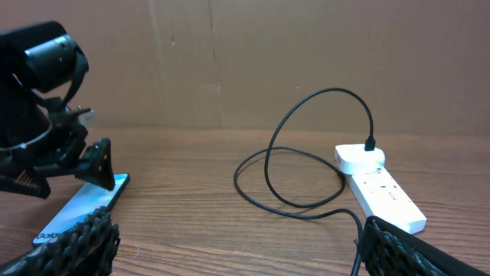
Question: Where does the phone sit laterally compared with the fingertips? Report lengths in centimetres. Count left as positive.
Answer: 24.4

